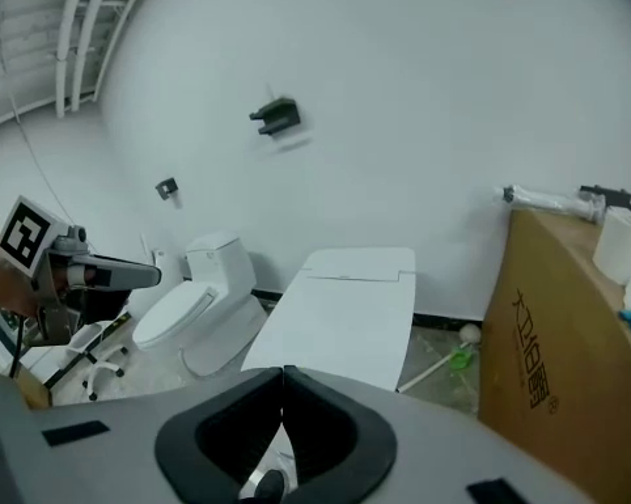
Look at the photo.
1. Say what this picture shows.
A robot gripper's camera view of a room with white toilets along a pale wall and a large brown box on the right.
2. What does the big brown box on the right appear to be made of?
Cardboard
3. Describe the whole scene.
The view looks past a dark gripper at the bottom toward a pale wall with two dark fixtures mounted on it. White toilets stand on the floor, and another gripper-like device with a black and white square marker is on the left. On the right, a brown box with Chinese writing holds a white roll and something wrapped in clear plastic, and a brush with a white handle is near the wall.
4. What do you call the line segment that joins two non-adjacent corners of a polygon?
It is called a diagonal.
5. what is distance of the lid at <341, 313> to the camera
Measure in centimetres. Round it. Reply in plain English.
The depth of the lid at <341, 313> is 51 centimetres.
